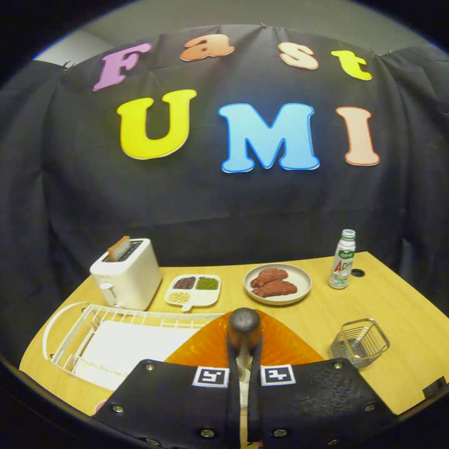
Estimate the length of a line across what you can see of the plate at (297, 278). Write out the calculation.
True size ≈ 19.9 cm
Edge pixels: (244, 284), (311, 284)
Size in pixels = 311 − 244 = 67 px
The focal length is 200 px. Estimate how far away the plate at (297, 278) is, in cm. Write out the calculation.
Distance from the camera = focal length × true size ÷ size in pixels = 200 × 19.9 ÷ 67 = 59.4 cm
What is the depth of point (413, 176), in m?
0.69
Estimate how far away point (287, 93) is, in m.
0.60
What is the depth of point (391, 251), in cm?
85.8
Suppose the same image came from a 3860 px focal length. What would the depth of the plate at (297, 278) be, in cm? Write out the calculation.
Distance from the camera = focal length × true size ÷ size in pixels = 3860 × 19.9 ÷ 67 = 1146.5 cm
